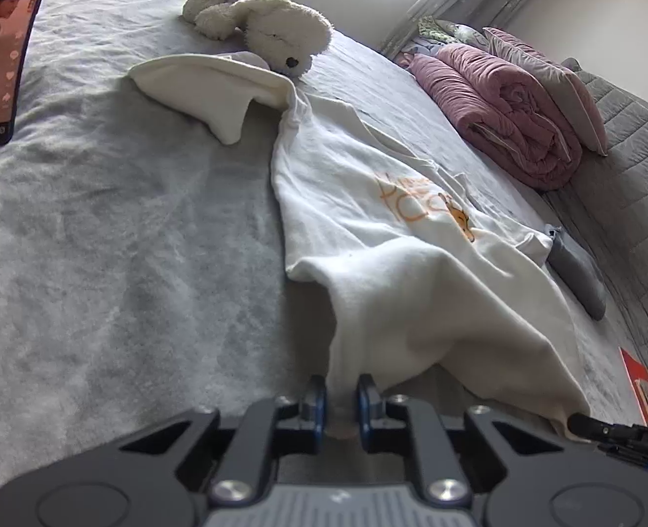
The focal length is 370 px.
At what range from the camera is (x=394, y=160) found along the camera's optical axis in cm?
42.0

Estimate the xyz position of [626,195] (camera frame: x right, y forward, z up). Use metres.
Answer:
(0.984, 0.899, 0.253)

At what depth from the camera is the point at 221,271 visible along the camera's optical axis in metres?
0.191

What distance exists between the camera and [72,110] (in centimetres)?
20.8

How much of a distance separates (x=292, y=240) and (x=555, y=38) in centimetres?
236.4

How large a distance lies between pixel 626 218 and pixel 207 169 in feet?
3.966

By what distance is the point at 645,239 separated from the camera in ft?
2.584

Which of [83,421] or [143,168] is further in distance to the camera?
[143,168]

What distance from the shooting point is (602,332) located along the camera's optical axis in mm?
581

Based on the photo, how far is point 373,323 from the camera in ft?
0.531

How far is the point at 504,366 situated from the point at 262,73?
299mm

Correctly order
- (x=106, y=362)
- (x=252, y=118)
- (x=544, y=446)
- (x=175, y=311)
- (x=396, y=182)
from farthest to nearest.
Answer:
1. (x=396, y=182)
2. (x=252, y=118)
3. (x=175, y=311)
4. (x=106, y=362)
5. (x=544, y=446)

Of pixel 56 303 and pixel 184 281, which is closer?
pixel 56 303

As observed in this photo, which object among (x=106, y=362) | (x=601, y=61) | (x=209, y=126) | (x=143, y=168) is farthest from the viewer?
(x=601, y=61)

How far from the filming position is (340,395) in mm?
142

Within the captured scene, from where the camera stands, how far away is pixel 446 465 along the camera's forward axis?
0.063m

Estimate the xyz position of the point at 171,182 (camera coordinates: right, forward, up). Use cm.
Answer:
(-9.6, 21.5, 5.2)

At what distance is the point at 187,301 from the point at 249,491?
0.407 ft

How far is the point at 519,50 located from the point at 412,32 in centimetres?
119.1

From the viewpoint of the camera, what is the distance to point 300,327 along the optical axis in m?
0.195

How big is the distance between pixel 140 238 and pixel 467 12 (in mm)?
2706

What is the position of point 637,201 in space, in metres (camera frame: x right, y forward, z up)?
(1.001, 0.856, 0.231)
